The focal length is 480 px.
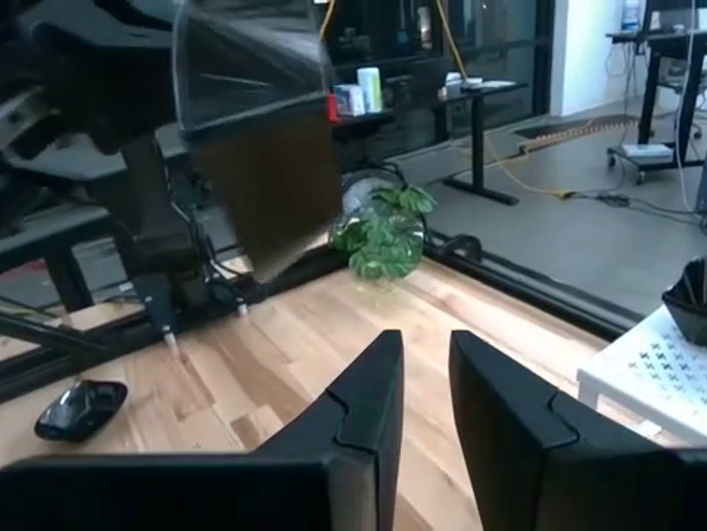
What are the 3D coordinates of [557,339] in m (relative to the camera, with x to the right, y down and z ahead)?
(0.252, 0.092, 0.571)

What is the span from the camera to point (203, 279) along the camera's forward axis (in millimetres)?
699

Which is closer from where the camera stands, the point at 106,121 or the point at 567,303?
the point at 106,121

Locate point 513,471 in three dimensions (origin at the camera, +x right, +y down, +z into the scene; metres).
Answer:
(0.023, 0.029, 0.066)

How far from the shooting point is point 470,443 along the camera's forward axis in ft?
0.281

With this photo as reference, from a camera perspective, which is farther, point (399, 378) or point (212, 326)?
point (212, 326)

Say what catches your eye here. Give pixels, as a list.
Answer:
- held plate (259, 148)

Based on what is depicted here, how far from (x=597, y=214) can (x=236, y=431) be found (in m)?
2.939

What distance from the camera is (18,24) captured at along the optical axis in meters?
0.181

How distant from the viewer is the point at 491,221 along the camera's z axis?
117.68 inches

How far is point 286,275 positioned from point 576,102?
198.96 inches

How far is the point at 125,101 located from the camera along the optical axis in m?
0.207

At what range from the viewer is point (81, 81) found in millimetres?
191

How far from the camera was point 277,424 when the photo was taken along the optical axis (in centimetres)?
51.0

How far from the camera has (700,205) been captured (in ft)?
8.738

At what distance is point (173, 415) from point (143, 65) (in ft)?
1.445

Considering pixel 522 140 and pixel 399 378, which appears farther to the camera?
pixel 522 140

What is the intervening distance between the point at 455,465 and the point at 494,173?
3.601m
